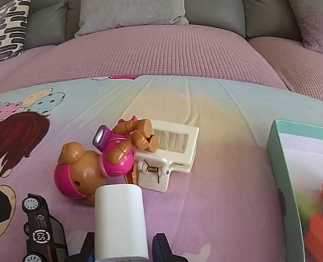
The range offset of the surface at (132, 31) beyond the white spring clip @ (171, 154) is 17 inches.
The actual distance between the cartoon quilt @ (205, 216) and the surface at (66, 62) is close to 18 inches.
Between the white spring clip @ (171, 154) and the teal-rimmed tray @ (279, 182), the distance is 3 inches.
The offset in depth of the teal-rimmed tray @ (279, 182) relative to the white charger plug @ (119, 225) is 2 inches.
The cartoon quilt @ (205, 216) is at a depth of 5 inches.
Measured from the camera, the surface at (189, 221) is 5 inches away.
